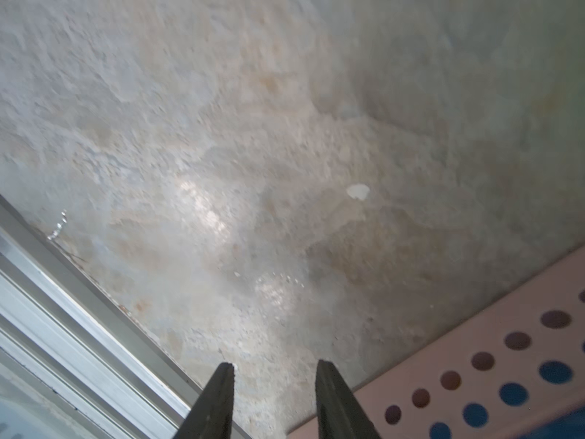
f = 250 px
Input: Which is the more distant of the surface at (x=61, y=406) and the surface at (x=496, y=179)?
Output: The surface at (x=61, y=406) is further away.
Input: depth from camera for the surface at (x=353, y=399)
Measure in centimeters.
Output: I'd say 7.1 centimeters.
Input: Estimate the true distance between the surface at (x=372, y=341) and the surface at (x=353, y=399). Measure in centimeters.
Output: Approximately 6.4 centimeters.
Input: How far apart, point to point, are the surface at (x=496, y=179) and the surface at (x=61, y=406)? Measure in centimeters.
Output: Best guess: 26.1 centimeters.
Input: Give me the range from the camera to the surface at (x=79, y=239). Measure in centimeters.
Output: It's 11.2 centimeters away.
